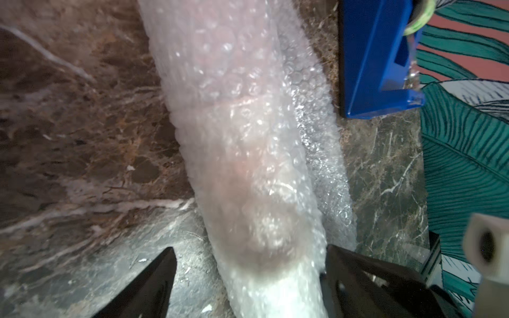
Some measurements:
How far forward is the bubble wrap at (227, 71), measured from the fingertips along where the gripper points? About 40 millimetres
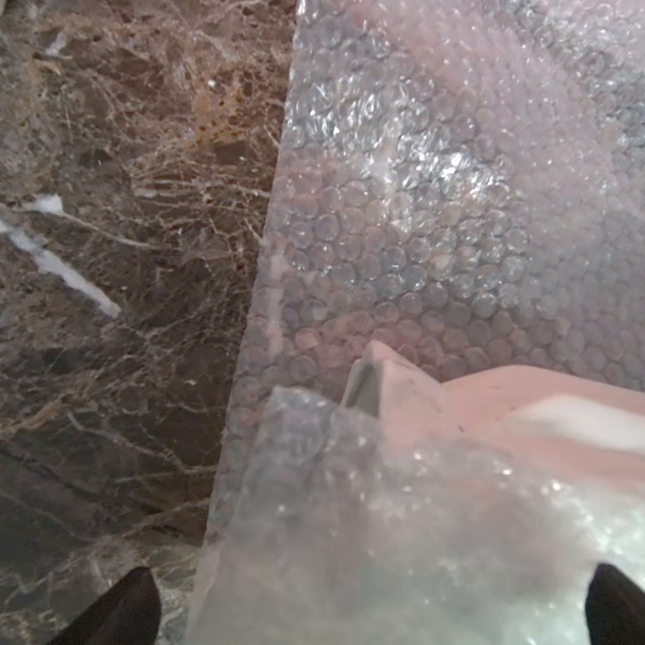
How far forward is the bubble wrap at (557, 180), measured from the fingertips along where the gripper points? About 153 millimetres
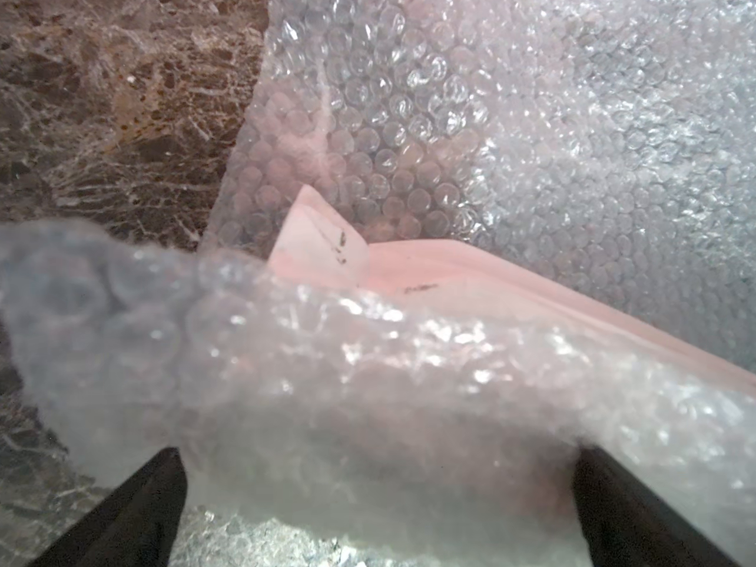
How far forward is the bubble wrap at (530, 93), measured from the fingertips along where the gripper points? About 135 millimetres
